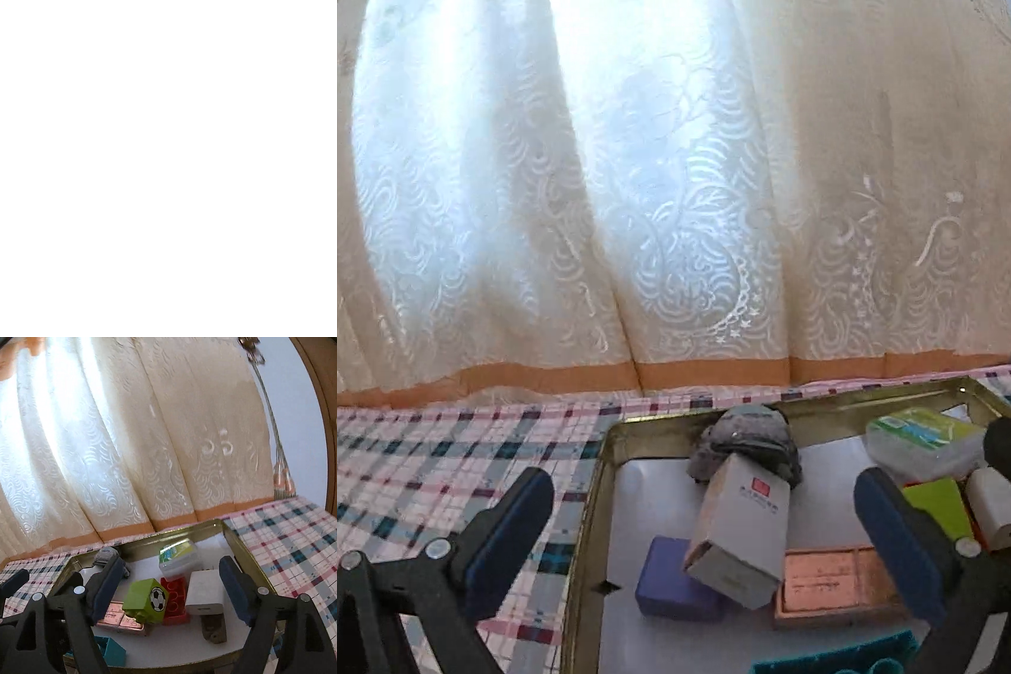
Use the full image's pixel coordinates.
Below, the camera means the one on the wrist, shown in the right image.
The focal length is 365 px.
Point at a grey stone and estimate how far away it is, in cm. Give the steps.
Position in the image: (749, 443)
Edges: (695, 442), (797, 447)
Apparent span = sqrt((797 - 695)^2 + (447 - 442)^2) = 102 px
Physical span ≈ 6.1 cm
Distance = focal length * physical span / apparent span = 365 * 6.1 / 102 = 21.8 cm
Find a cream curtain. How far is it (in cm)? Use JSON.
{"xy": [654, 199], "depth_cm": 26.3}
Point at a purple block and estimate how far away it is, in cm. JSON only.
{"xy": [670, 579], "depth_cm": 14.7}
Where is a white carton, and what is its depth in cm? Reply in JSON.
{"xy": [743, 532], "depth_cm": 14.4}
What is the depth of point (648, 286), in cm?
30.5
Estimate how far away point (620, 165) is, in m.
0.253
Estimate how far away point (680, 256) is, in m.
0.288
